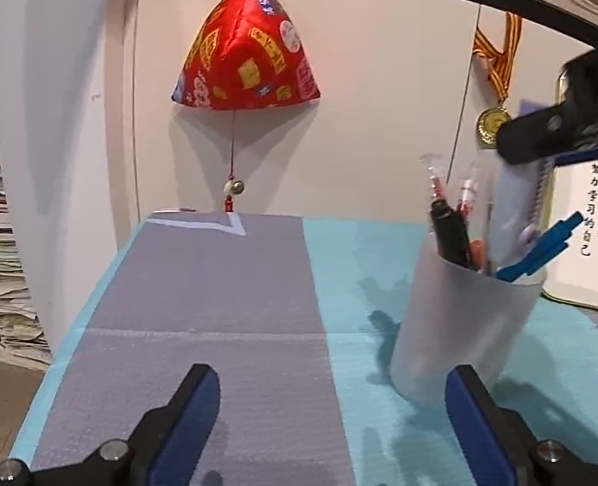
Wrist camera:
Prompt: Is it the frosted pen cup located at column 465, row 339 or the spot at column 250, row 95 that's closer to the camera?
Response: frosted pen cup located at column 465, row 339

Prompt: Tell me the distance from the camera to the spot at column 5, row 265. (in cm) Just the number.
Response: 71.7

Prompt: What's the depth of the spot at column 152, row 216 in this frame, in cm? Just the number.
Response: 40.8

